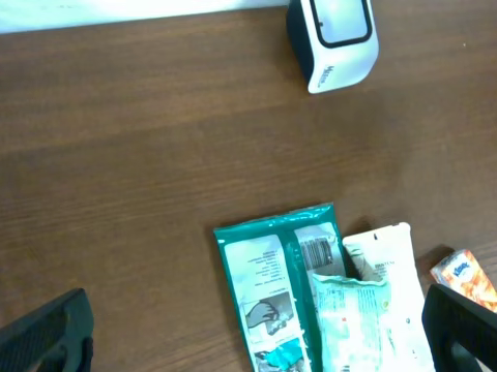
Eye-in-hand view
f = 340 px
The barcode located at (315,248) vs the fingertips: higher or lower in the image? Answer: In the image, the barcode located at (315,248) appears higher than the fingertips.
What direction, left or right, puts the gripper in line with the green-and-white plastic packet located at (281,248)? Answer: right
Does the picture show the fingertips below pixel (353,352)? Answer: No.
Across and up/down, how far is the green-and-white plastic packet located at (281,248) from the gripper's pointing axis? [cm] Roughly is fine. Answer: Aligning the claw with the green-and-white plastic packet located at (281,248) in the tool frame takes 2 centimetres to the right and 15 centimetres down.
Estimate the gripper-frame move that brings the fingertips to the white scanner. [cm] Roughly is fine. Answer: 8 centimetres to the right, 6 centimetres up and 36 centimetres forward in the gripper frame.
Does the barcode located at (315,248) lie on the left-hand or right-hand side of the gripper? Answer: Looks like right.
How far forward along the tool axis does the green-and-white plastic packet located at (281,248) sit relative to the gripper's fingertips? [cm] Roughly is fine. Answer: 23 centimetres.
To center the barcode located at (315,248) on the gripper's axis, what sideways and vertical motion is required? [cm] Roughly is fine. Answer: The alignment correction needed for the barcode located at (315,248) in the gripper's frame is 6 centimetres to the right and 15 centimetres down.
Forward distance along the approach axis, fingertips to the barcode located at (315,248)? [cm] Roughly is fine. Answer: 24 centimetres forward.
